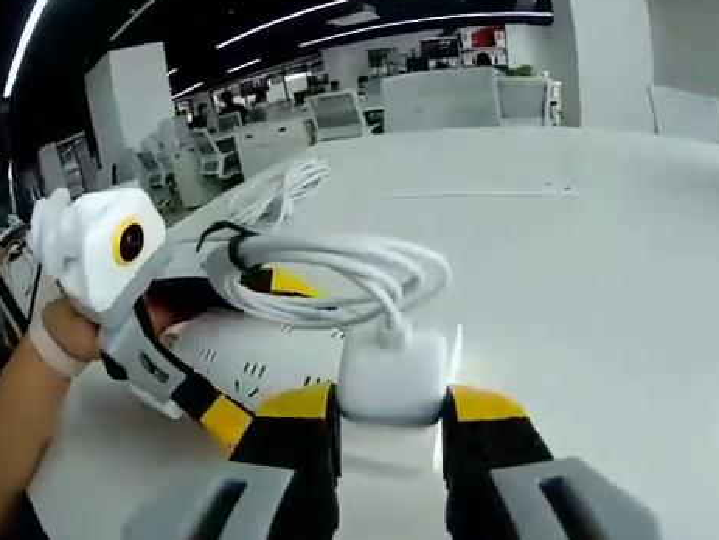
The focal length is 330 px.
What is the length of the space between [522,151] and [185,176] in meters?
3.72

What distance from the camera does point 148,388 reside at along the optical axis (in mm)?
152

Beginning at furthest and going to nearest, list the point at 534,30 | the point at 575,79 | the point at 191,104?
the point at 191,104 > the point at 534,30 > the point at 575,79

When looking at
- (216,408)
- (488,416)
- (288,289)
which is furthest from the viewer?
(288,289)

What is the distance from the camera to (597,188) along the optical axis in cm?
37.5

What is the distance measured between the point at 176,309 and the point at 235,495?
20.6cm

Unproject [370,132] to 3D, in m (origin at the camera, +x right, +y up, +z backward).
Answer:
(0.070, 1.057, -2.378)

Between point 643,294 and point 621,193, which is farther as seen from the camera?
point 621,193

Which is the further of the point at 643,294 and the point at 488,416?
the point at 643,294

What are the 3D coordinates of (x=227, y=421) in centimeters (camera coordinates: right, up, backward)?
(-7.0, -8.0, -15.0)

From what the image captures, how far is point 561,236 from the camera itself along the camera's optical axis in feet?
0.95

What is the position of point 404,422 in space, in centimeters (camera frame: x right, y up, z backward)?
(1.4, -5.0, -9.8)

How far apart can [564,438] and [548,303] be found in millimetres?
116

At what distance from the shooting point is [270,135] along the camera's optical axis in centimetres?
268.6

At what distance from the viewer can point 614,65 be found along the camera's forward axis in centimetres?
148.5

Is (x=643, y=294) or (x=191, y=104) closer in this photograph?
(x=643, y=294)

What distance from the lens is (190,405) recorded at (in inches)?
5.93

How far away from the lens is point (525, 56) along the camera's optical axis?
12.368ft

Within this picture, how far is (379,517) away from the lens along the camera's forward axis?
0.12 meters

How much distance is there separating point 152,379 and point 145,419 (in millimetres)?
79

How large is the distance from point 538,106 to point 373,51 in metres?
3.75

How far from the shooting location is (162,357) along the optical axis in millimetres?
164

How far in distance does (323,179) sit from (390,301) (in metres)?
0.55
